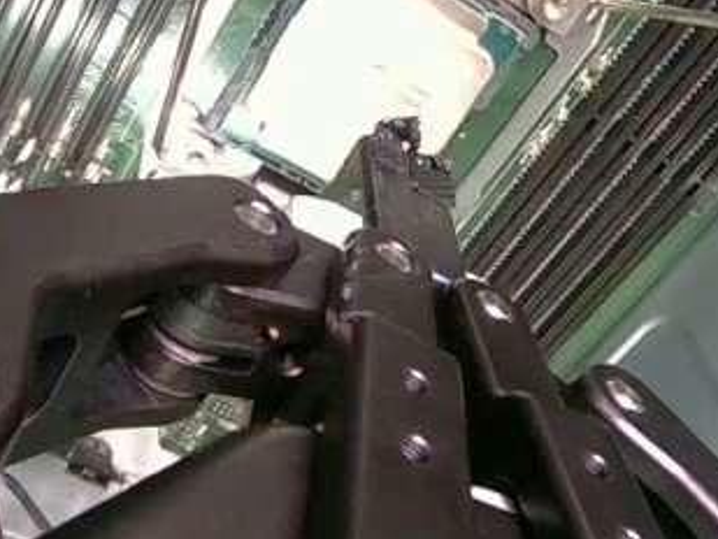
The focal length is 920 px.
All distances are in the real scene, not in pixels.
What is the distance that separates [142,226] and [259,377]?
0.03m

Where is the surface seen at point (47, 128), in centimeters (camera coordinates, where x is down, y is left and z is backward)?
(-3.2, 7.0, -20.2)

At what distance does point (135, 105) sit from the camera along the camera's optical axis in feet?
0.67

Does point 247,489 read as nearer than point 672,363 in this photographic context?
Yes

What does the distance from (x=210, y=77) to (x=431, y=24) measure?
49mm

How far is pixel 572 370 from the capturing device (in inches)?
9.59

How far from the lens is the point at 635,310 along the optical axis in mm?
234

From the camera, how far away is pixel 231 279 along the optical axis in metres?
0.11

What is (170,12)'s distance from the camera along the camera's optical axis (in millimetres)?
192

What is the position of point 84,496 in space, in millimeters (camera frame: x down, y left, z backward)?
(70, 85, -284)

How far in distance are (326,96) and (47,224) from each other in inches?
4.45

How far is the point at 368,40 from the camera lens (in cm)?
19.0

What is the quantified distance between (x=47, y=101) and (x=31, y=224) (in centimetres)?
12.1

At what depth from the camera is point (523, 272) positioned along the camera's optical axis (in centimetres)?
22.7

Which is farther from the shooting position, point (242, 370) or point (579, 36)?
point (579, 36)

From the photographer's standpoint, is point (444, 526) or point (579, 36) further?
point (579, 36)

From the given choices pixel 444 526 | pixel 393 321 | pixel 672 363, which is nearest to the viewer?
pixel 444 526

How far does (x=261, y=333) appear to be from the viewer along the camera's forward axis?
113 mm

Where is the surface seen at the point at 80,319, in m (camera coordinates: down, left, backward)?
(0.005, 0.028, -0.092)

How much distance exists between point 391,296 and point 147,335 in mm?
30

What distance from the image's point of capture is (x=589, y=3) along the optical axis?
0.629ft

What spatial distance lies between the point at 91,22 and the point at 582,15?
10.4 cm

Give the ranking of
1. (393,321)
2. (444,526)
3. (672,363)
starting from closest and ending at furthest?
1. (444,526)
2. (393,321)
3. (672,363)
